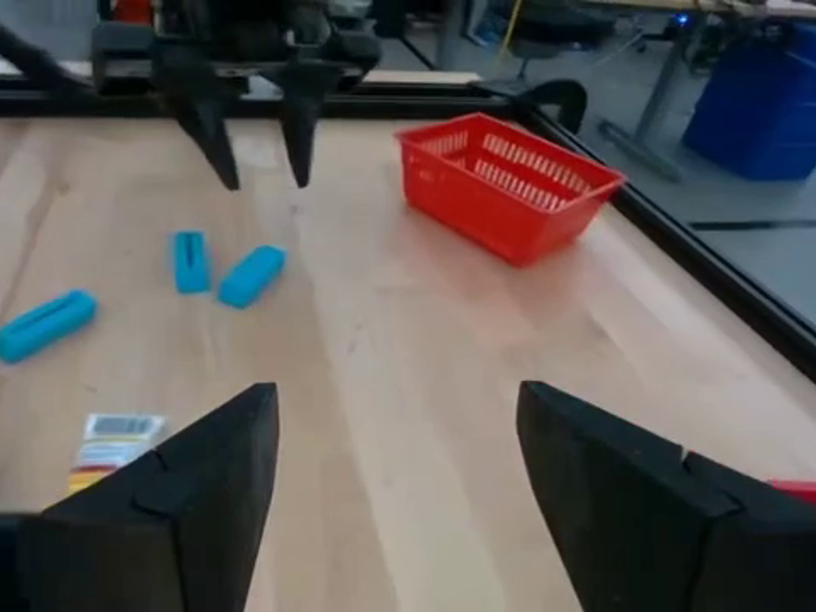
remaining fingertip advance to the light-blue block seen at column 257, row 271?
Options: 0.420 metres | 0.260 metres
0.260 metres
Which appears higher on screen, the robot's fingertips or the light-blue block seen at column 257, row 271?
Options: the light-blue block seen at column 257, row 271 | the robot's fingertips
the light-blue block seen at column 257, row 271
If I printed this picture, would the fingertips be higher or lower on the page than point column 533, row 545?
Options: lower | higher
higher
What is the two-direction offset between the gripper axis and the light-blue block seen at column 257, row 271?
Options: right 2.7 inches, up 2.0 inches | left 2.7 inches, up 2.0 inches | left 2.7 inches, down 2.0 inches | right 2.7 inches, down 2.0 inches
left 2.7 inches, down 2.0 inches
